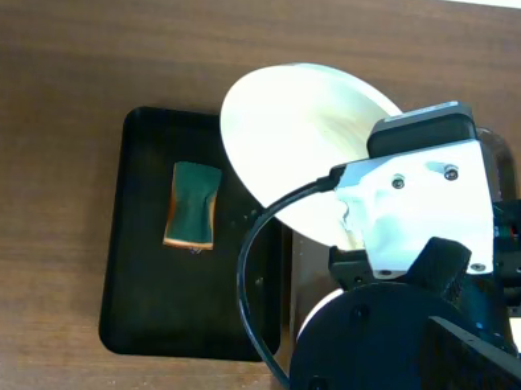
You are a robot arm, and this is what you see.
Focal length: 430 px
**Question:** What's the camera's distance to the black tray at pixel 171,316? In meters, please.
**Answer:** That's 0.476 meters.

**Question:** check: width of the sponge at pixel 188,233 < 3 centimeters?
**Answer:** No.

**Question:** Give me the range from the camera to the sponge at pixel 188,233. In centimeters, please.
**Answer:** It's about 48.2 centimeters away.

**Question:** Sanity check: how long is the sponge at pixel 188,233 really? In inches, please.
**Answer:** About 3.9 inches.

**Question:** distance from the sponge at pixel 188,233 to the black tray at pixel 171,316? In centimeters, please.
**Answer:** Straight line: 9.4 centimeters.

